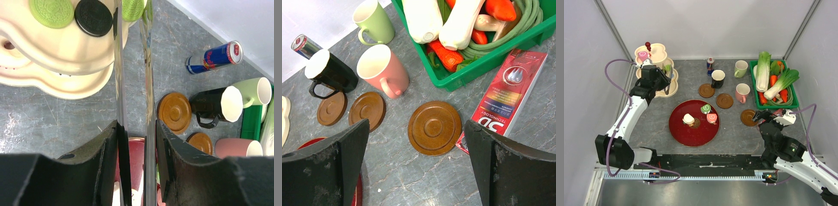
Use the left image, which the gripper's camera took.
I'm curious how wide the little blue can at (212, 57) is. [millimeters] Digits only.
47

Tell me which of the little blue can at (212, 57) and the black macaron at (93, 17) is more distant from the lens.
little blue can

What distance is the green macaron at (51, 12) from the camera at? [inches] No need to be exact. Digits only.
7

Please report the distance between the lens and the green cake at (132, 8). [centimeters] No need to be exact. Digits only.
19

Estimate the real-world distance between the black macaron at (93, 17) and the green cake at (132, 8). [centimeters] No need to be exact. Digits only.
5

